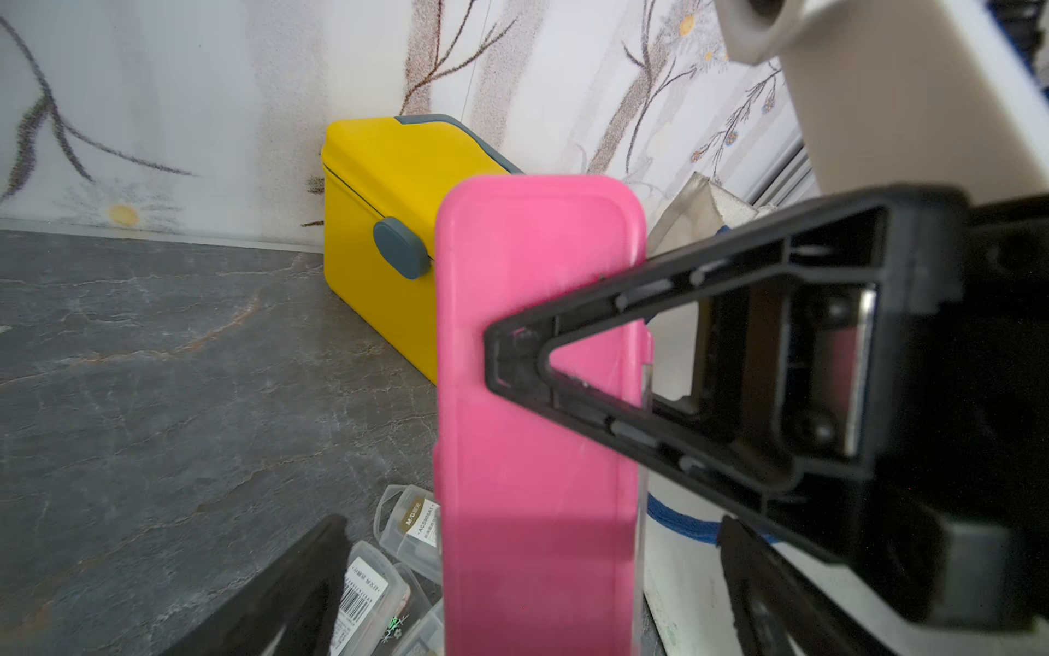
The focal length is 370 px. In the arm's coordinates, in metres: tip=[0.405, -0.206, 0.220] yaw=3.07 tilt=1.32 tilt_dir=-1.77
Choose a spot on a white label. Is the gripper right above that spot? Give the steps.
White label: pixel (366, 586)
Spot straight below the gripper: (395, 653)
Offset right in the picture ~ -0.028 m
Offset up in the picture ~ 0.022 m
Picture right, in the arm's axes = (cos(yaw), sin(yaw)) = (cos(3.07), sin(3.07)) = (-0.997, 0.072)
Picture up, in the arm's axes = (-sin(yaw), cos(yaw)) = (-0.072, -0.997)
Move = offset right * picture right + offset up * picture up = -0.028 * (-0.997, 0.072) + 0.022 * (-0.072, -0.997) = (0.026, -0.024) m
Target = tip + move = (0.405, -0.206) + (0.026, -0.024) = (0.431, -0.230) m
Length of the move = sqrt(0.026**2 + (-0.024)**2) = 0.035 m
Lined up (within 0.02 m)? 0.035 >= 0.02, so no
